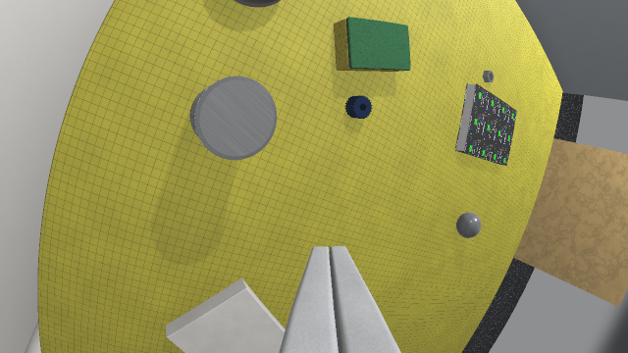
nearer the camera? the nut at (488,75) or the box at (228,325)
Should be the box.
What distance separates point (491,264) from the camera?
It's roughly 74.7 cm from the lens.
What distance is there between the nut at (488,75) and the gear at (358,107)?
About 35.8 cm, straight-line.
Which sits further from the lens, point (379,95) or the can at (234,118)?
Point (379,95) is further.
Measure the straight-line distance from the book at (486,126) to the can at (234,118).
I get 52.5 cm.
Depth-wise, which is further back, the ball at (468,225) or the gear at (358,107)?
The more distant is the ball.
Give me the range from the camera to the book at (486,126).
Roughly 54.2 cm.
